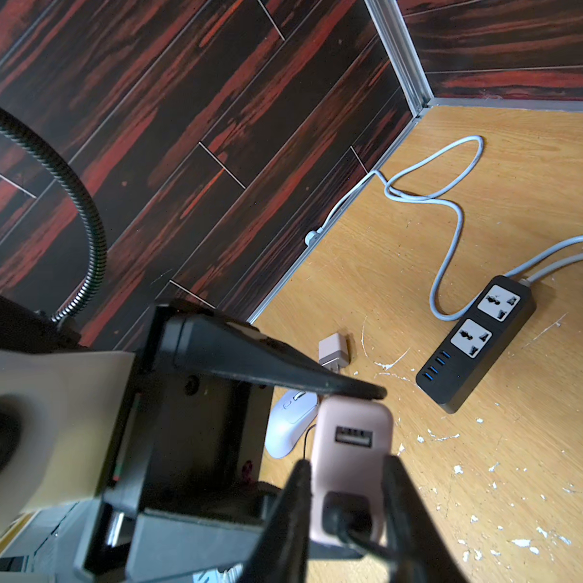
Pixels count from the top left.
<question>Can u tell how long the black power strip is
Give it in cm. A rough figure will do. Write numbers in words.</question>
<answer>Sixteen centimetres.</answer>
